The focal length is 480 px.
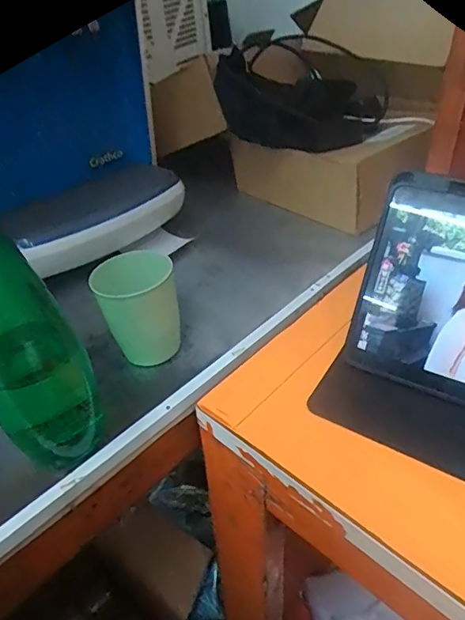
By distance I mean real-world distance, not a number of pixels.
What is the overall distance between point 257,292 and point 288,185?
0.160 meters

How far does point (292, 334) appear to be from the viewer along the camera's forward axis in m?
0.493

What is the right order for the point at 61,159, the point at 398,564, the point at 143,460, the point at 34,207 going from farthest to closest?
the point at 34,207, the point at 61,159, the point at 143,460, the point at 398,564

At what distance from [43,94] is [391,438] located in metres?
0.421

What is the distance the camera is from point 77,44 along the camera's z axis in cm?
53.1

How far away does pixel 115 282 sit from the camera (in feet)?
1.474

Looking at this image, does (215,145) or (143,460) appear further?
(215,145)

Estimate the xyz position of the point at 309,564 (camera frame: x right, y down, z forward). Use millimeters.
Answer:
(146, 480, 909)

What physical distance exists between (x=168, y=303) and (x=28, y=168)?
19.7cm

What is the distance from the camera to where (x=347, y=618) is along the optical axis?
0.834 m

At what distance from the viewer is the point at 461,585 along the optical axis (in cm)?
30.5

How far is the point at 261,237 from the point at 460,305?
1.031ft

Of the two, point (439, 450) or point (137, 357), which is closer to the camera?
point (439, 450)

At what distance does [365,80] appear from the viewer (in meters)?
0.706

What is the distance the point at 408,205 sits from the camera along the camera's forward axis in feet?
1.353

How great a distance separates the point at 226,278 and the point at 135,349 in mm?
182

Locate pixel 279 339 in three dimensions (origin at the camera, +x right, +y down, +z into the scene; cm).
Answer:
(4.8, 3.0, 48.8)

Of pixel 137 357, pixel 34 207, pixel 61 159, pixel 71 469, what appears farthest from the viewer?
pixel 34 207

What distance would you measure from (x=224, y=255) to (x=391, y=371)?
0.941ft

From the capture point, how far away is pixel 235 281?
0.614 m

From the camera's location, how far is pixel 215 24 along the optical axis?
95.9 cm

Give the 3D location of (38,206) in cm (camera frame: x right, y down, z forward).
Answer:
(-24.1, -12.9, 59.9)
